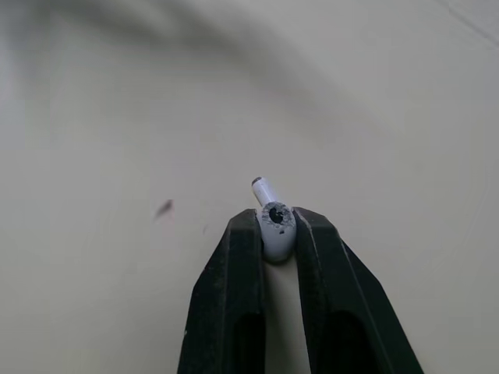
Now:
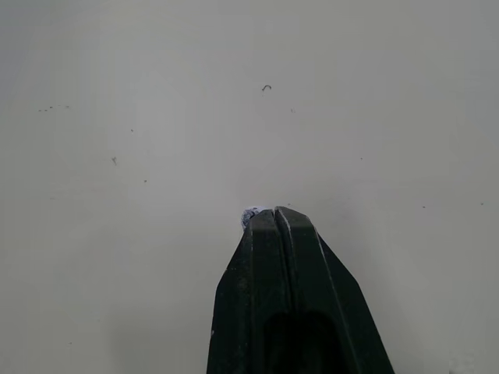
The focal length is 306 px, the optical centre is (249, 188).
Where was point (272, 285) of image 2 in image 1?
on the gripper
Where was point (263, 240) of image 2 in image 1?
on the gripper
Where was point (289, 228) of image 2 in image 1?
on the gripper
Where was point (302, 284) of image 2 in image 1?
on the gripper
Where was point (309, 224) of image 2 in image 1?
on the gripper
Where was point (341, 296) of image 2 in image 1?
on the gripper
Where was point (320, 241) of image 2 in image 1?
on the gripper
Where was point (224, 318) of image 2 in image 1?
on the gripper
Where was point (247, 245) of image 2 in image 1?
on the gripper
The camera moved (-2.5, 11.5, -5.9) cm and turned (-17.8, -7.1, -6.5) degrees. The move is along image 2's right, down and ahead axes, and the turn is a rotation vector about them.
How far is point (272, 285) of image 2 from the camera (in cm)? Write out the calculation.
Match in image 1: it moves with the camera, so can't triangulate
Estimated depth ~ 6.2 cm
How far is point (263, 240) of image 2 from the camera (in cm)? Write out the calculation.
Match in image 1: it moves with the camera, so can't triangulate
Estimated depth ~ 7.3 cm
